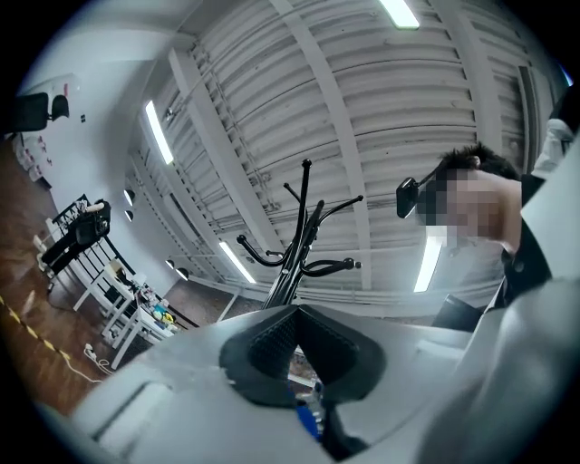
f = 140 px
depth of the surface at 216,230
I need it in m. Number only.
3.30
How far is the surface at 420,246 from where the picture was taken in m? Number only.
1.72
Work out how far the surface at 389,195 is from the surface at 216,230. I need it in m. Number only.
3.78
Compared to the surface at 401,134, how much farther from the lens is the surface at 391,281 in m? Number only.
1.30
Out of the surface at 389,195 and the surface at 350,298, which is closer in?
surface at 389,195
